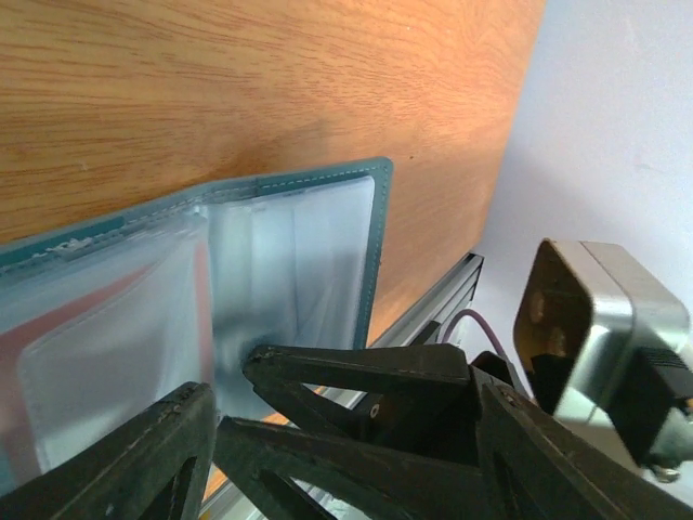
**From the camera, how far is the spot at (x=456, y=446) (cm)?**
14.4

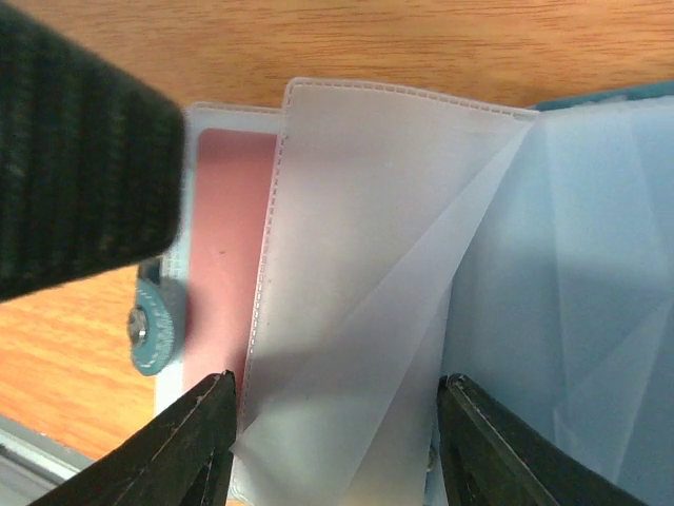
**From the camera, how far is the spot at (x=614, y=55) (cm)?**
9.5

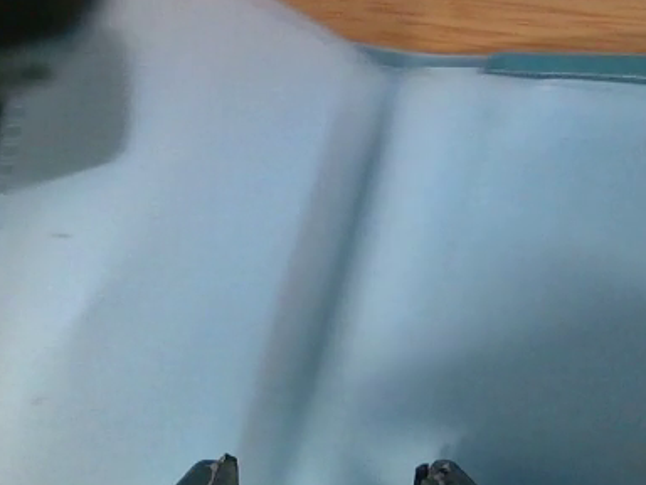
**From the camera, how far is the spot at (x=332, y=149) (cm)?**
11.6

